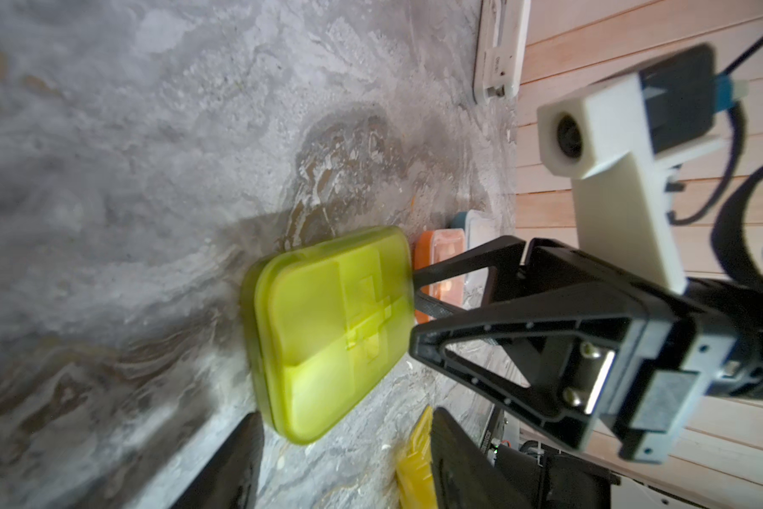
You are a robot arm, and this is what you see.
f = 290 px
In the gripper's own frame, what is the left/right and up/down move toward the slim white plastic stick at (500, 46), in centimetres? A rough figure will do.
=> The alignment correction needed for the slim white plastic stick at (500, 46) in the gripper's own frame is 15 cm to the right and 13 cm up.
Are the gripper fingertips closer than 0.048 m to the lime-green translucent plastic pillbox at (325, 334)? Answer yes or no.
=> yes
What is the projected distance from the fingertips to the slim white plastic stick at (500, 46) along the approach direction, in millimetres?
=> The axial distance from the jaws to the slim white plastic stick at (500, 46) is 269 mm.
